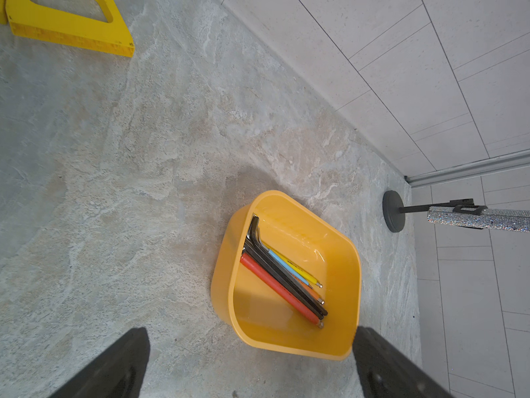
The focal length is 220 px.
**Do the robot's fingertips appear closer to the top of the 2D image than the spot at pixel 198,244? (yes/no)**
no

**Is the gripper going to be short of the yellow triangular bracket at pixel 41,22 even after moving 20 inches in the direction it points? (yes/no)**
no

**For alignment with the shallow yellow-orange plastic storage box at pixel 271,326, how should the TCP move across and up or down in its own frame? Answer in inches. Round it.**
right by 1 inch, down by 7 inches

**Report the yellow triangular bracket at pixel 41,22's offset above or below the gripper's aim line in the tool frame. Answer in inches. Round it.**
up by 5 inches

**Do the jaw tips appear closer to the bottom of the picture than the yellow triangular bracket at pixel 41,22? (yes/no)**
yes

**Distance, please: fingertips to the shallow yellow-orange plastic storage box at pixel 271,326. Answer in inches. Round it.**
9 inches

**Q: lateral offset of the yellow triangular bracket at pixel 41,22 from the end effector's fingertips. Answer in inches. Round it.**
left by 7 inches

